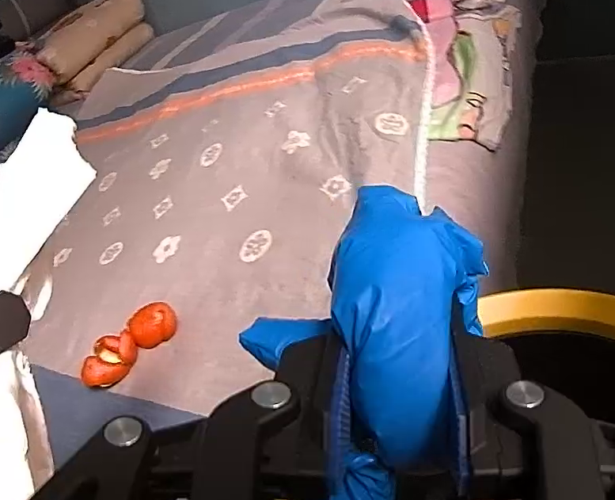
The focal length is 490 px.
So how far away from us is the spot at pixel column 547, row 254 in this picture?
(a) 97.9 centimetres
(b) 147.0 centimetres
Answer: a
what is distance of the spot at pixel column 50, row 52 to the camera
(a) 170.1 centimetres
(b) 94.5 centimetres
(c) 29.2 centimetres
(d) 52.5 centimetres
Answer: a
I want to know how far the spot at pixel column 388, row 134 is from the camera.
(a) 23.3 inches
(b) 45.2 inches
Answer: a
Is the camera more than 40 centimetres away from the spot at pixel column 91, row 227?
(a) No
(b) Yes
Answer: b
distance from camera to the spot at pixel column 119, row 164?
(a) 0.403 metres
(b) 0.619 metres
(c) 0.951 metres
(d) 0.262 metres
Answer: c
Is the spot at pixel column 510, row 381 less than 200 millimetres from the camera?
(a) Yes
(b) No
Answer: a
